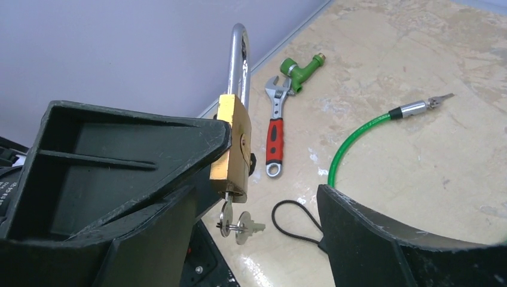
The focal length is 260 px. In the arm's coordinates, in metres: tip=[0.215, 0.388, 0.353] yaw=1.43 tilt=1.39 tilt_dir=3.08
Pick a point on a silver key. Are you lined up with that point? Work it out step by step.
Silver key: pixel (226, 216)
Going straight down, the gripper lands at: (255, 192)
Error right in the image: about -0.010 m
Error up in the image: about -0.016 m
Image right, in the arm's axes = (cos(yaw), sin(yaw)) = (cos(1.43), sin(1.43)) = (0.140, 0.990)
Image up, in the arm's axes = (-sin(yaw), cos(yaw)) = (-0.990, 0.140)
Move = error right * image right + error up * image up = -0.010 * (0.140, 0.990) + (-0.016) * (-0.990, 0.140) = (0.014, -0.012) m
Target = tip + move = (0.215, 0.388) + (0.014, -0.012) = (0.229, 0.376) m
Length of the move = sqrt(0.014^2 + (-0.012)^2) = 0.018 m
Lined up (within 0.02 m)? 0.018 < 0.02, so yes
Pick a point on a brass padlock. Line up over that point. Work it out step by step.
Brass padlock: pixel (232, 149)
Going straight down, the gripper lands at: (255, 192)
Error right in the image: about 0.005 m, ignoring height (the point only appears left of the landing spot because of the viewpoint)
Error up in the image: about 0.007 m
Image right, in the arm's axes = (cos(yaw), sin(yaw)) = (cos(1.43), sin(1.43)) = (0.140, 0.990)
Image up, in the arm's axes = (-sin(yaw), cos(yaw)) = (-0.990, 0.140)
Move = error right * image right + error up * image up = 0.005 * (0.140, 0.990) + 0.007 * (-0.990, 0.140) = (-0.006, 0.006) m
Target = tip + move = (0.215, 0.388) + (-0.006, 0.006) = (0.209, 0.394) m
Length of the move = sqrt((-0.006)^2 + 0.006^2) = 0.008 m
Lined up to begin with (within 0.02 m)? 0.008 < 0.02, so yes
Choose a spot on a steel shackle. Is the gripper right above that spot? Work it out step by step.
Steel shackle: pixel (240, 60)
Going straight down, the gripper lands at: (255, 192)
Error right in the image: about 0.009 m, ignoring height (the point only appears left of the landing spot because of the viewpoint)
Error up in the image: about 0.064 m
Image right, in the arm's axes = (cos(yaw), sin(yaw)) = (cos(1.43), sin(1.43)) = (0.140, 0.990)
Image up, in the arm's axes = (-sin(yaw), cos(yaw)) = (-0.990, 0.140)
Move = error right * image right + error up * image up = 0.009 * (0.140, 0.990) + 0.064 * (-0.990, 0.140) = (-0.062, 0.018) m
Target = tip + move = (0.215, 0.388) + (-0.062, 0.018) = (0.153, 0.406) m
Length of the move = sqrt((-0.062)^2 + 0.018^2) = 0.065 m
Lined up (within 0.02 m)? 0.065 >= 0.02, so no
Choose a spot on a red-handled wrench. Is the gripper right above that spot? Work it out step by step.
Red-handled wrench: pixel (274, 134)
Going straight down, the gripper lands at: (255, 192)
Error right in the image: about -0.089 m, ignoring height (the point only appears right of the landing spot because of the viewpoint)
Error up in the image: about 0.256 m
Image right, in the arm's axes = (cos(yaw), sin(yaw)) = (cos(1.43), sin(1.43)) = (0.140, 0.990)
Image up, in the arm's axes = (-sin(yaw), cos(yaw)) = (-0.990, 0.140)
Move = error right * image right + error up * image up = -0.089 * (0.140, 0.990) + 0.256 * (-0.990, 0.140) = (-0.266, -0.052) m
Target = tip + move = (0.215, 0.388) + (-0.266, -0.052) = (-0.051, 0.336) m
Length of the move = sqrt((-0.266)^2 + (-0.052)^2) = 0.271 m
Lined up (within 0.02 m)? 0.271 >= 0.02, so no
